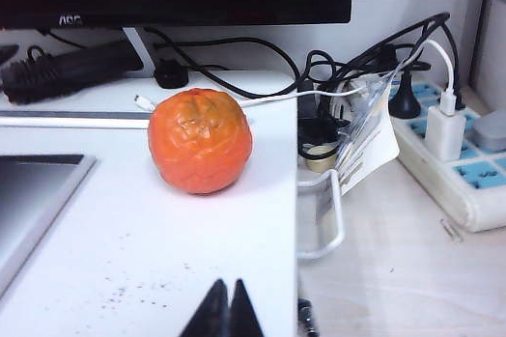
closer to the fingers: the orange or the white power strip
Answer: The orange.
